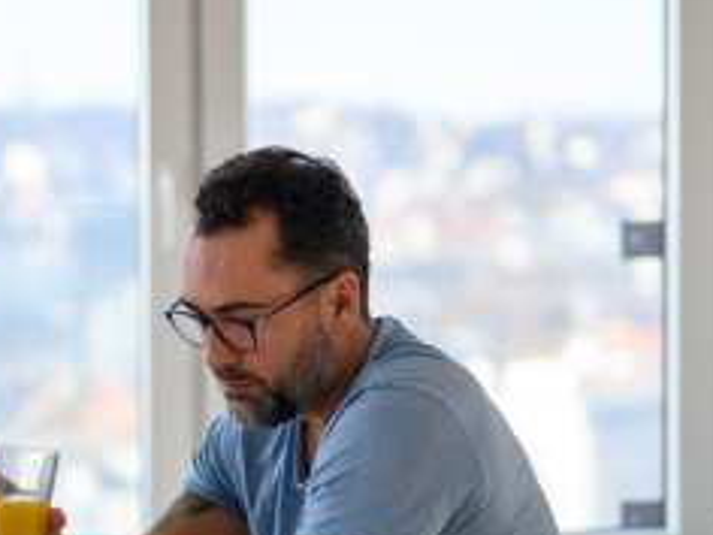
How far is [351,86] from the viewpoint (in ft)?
10.7

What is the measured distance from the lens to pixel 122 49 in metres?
3.20

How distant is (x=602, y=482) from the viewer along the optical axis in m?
3.37

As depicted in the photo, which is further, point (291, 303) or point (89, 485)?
point (89, 485)

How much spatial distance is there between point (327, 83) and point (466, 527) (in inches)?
59.6

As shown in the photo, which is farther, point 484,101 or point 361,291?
point 484,101

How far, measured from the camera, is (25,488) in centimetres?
181

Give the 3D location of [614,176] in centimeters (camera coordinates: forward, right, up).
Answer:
(337, 52, 18)

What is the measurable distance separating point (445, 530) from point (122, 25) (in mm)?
1599

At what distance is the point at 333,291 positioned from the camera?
206cm

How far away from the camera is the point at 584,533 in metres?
3.35

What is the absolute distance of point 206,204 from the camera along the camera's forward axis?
208cm

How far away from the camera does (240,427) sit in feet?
7.29

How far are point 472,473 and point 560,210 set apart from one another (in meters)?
1.53

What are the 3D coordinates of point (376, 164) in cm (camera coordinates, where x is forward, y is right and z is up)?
(328, 4, 20)

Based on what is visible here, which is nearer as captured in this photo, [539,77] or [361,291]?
[361,291]

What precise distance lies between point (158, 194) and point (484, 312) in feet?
2.28

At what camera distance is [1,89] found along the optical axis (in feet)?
10.4

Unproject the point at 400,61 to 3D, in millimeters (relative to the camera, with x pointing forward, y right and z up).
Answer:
(3293, 85, 404)

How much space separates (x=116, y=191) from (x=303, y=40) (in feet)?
1.55

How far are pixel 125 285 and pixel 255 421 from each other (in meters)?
1.21
